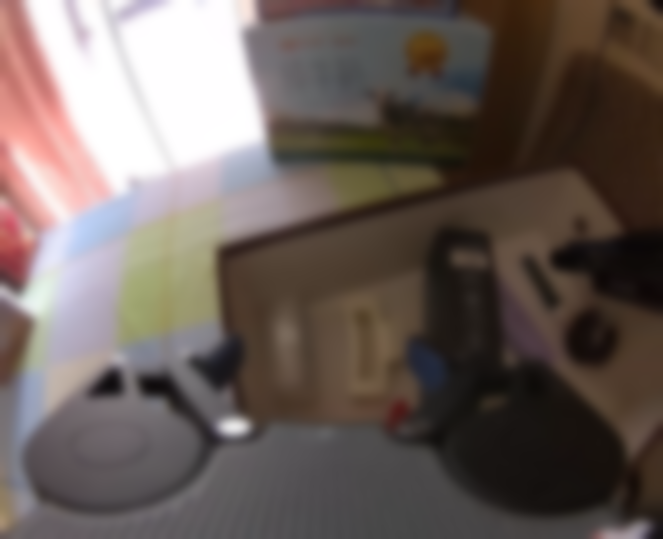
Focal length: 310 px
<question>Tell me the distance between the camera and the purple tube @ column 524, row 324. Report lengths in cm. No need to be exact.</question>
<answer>24</answer>
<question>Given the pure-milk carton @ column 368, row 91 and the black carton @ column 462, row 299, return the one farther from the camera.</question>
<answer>pure-milk carton</answer>
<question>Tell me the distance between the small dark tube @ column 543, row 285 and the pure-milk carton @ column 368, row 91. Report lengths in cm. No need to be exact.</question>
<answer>29</answer>
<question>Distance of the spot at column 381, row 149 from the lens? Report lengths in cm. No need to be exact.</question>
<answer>38</answer>
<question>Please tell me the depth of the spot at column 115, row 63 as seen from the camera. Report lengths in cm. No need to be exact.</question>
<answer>89</answer>
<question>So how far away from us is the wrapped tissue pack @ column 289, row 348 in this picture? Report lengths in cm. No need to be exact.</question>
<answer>23</answer>
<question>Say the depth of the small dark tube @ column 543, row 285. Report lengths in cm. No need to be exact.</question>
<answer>27</answer>
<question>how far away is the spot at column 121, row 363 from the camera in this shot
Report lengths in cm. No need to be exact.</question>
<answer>8</answer>
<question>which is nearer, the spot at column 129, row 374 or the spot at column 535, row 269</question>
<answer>spot at column 129, row 374</answer>
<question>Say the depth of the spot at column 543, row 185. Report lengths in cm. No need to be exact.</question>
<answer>24</answer>
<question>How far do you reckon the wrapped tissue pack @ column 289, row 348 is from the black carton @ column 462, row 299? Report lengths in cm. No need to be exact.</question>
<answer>13</answer>
